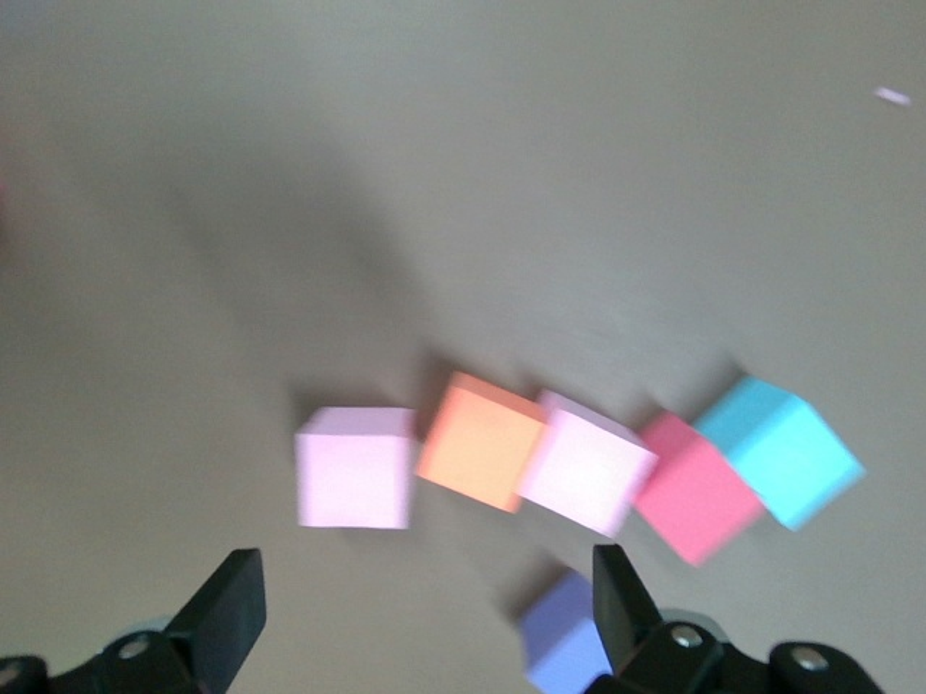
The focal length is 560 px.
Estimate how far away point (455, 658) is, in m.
0.42
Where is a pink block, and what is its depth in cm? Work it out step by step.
Location: (696, 499)
Endpoints: (648, 519), (721, 455)
Apparent size = sqrt((721 - 648)^2 + (519 - 455)^2) = 97 px
Actual size ≈ 5.9 cm
Distance = focal length * actual size / apparent size = 560 * 5.9 / 97 = 34.1 cm
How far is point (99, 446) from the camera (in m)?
0.40
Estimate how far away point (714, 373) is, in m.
0.39
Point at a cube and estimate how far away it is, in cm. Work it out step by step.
Location: (773, 437)
Endpoints: (744, 478), (818, 413)
Apparent size = sqrt((818 - 744)^2 + (478 - 413)^2) = 98 px
Actual size ≈ 5.8 cm
Distance = focal length * actual size / apparent size = 560 * 5.8 / 98 = 33.1 cm
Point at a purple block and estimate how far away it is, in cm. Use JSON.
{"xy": [565, 651], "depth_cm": 35.6}
